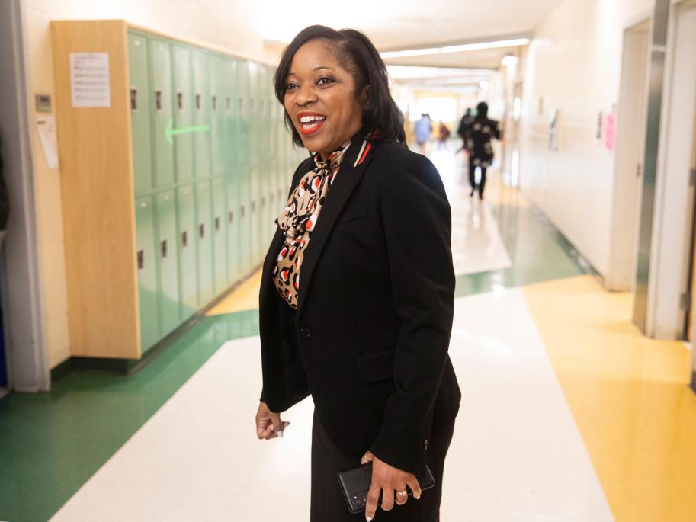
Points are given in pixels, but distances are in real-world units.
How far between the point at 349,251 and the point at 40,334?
2.90 metres

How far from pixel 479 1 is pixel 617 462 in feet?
23.6

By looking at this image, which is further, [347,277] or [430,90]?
[430,90]

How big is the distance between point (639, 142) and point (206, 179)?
3.46 m

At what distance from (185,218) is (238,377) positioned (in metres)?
1.32

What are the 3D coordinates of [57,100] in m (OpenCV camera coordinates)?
(-1.55, -0.86, 3.84)

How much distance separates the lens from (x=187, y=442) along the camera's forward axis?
10.4 feet

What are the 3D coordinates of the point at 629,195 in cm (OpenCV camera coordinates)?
(234, -55, 592)

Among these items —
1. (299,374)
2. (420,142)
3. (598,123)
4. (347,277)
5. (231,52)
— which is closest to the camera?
(347,277)

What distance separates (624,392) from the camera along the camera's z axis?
3.79 metres

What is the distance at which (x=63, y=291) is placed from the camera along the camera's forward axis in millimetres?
4009

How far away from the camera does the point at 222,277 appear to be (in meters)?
5.66

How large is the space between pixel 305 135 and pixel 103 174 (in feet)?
9.21

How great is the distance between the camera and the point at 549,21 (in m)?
10.2

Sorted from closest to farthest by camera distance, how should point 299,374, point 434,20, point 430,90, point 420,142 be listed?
1. point 299,374
2. point 434,20
3. point 420,142
4. point 430,90

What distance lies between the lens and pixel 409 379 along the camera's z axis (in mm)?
1277

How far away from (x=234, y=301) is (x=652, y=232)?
10.3 ft

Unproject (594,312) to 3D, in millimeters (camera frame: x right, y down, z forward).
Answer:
(1860, 390, 5364)

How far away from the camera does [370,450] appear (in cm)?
135

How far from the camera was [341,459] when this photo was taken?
1.43 m

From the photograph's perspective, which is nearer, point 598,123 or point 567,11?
point 598,123

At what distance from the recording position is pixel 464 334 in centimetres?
472

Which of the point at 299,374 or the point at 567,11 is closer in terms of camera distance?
the point at 299,374
